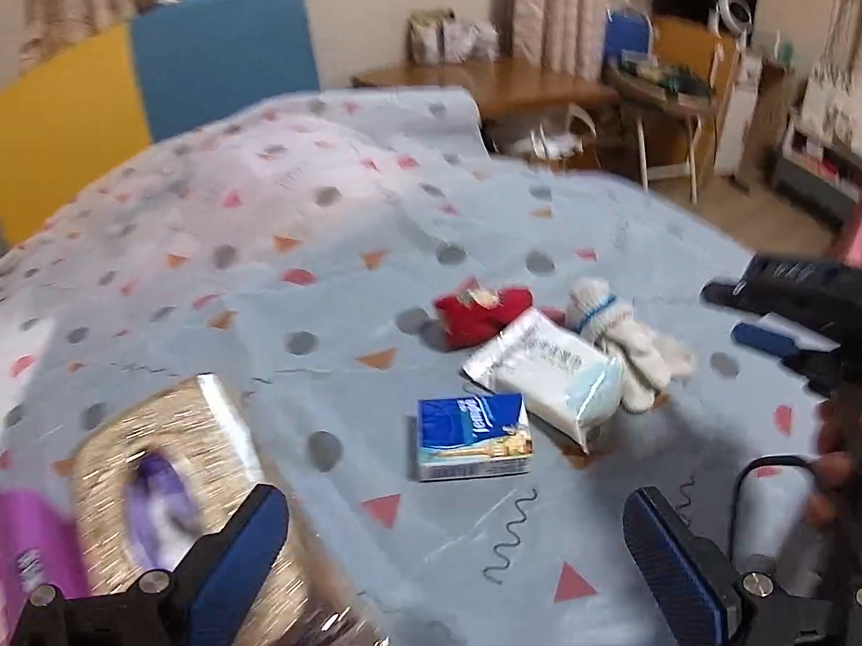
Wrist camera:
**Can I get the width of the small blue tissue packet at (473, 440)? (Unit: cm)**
7.5

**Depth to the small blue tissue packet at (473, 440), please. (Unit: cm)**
28.6

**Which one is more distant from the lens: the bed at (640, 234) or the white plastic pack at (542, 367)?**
bed

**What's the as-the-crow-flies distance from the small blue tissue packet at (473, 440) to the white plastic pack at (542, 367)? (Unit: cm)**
7.9

